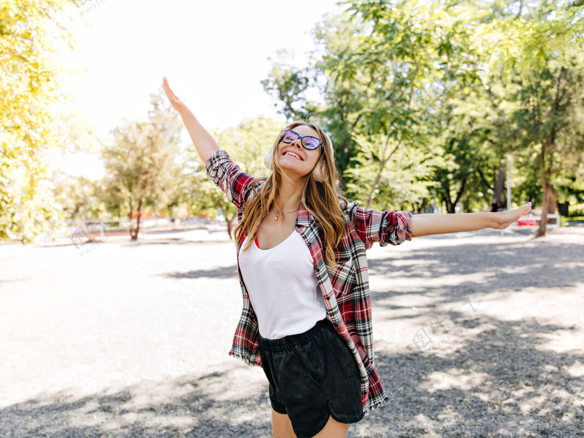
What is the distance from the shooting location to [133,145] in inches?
1184

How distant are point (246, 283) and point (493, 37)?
5788mm

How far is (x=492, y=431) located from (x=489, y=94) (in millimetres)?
24354

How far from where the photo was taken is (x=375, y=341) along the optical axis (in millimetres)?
5955

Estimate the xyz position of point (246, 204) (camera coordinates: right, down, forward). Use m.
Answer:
(-0.22, -0.07, 2.14)

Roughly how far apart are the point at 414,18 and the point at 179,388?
6.61 meters

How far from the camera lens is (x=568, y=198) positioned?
43.2 meters

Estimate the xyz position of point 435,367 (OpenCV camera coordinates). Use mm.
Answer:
(1596, 1656, 4928)

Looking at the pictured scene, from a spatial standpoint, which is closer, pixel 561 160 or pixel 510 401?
pixel 510 401

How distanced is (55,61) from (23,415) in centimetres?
432

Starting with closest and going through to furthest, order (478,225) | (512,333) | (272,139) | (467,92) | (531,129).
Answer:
(478,225)
(512,333)
(467,92)
(531,129)
(272,139)

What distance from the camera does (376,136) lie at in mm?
9412

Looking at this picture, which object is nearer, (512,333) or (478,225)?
(478,225)

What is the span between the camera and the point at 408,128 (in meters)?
8.29

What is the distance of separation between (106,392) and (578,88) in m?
18.9

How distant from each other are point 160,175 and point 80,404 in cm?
2815

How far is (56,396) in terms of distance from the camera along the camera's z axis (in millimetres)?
4386

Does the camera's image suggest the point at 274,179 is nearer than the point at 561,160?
Yes

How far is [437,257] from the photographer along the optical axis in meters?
14.7

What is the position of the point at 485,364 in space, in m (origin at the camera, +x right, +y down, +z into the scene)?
(2.16, 1.62, 4.96)

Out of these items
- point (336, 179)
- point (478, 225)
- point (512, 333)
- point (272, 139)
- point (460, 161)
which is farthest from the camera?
point (460, 161)

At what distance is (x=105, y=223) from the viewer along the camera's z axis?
4338cm

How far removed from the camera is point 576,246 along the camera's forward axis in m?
16.2
